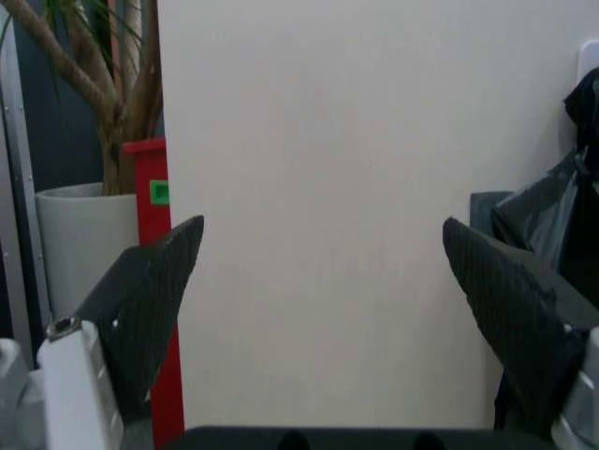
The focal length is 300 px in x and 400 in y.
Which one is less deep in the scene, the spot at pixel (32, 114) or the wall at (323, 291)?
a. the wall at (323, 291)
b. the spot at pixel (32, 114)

a. the wall at (323, 291)

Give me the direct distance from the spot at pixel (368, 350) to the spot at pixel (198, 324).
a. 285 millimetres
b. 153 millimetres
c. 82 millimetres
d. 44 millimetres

a. 285 millimetres

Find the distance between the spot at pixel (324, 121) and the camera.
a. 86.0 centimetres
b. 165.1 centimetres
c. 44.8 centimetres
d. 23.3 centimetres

c. 44.8 centimetres

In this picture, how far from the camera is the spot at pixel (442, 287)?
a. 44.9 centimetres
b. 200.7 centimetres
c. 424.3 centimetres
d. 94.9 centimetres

a. 44.9 centimetres

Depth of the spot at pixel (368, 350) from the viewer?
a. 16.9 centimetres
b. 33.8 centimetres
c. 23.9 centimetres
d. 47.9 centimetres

d. 47.9 centimetres

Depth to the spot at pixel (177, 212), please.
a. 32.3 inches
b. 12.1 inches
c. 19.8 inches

c. 19.8 inches

